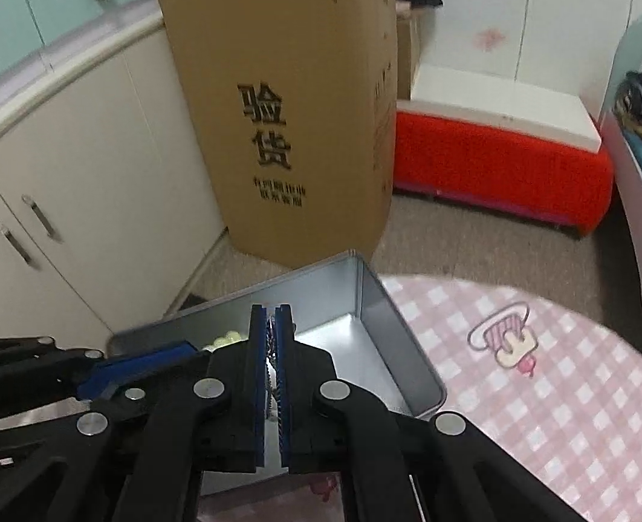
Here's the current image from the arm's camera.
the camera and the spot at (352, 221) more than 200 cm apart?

Nope

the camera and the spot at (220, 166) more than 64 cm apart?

Yep

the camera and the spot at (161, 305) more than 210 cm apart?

Nope

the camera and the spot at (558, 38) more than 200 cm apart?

Nope

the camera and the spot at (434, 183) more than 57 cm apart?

Yep

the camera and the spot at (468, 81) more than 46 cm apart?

Yep

